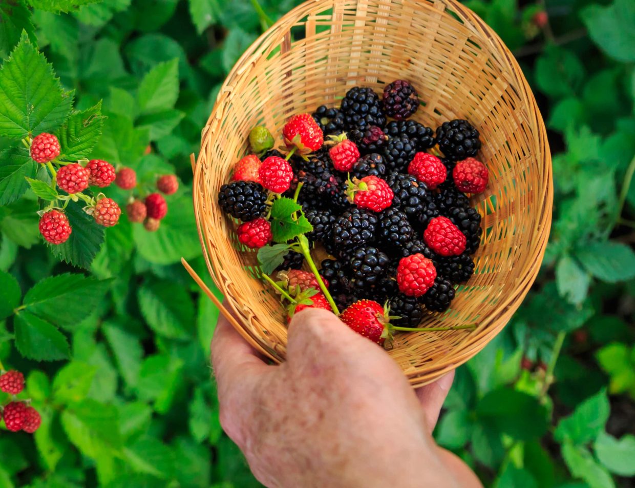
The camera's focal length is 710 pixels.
Report the depth value at the green stem in basket @ [315, 272]. (Unit: centimetres) Number only. 30.1
How far away does the red strawberry @ [370, 193] sit from the point where this was shot? (Unit: centimetres) Number only. 32.4
For this image, is the strawberry @ [303, 133] less than 50cm away from the camera? Yes
